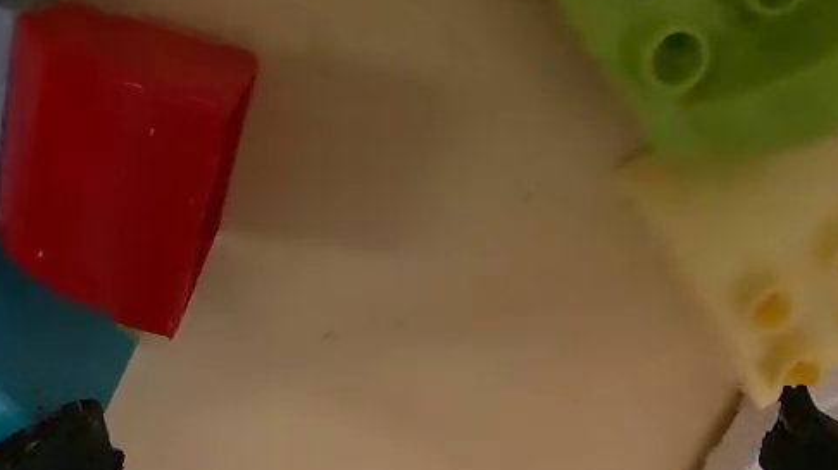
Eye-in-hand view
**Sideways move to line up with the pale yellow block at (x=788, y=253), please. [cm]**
5.7 centimeters right, more or less.

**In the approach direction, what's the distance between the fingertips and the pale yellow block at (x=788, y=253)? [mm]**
23 millimeters from the fingertips.

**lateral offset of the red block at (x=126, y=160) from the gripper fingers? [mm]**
37 millimeters left or so.

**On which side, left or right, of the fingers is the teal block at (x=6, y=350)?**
It's left for the teal block at (x=6, y=350).

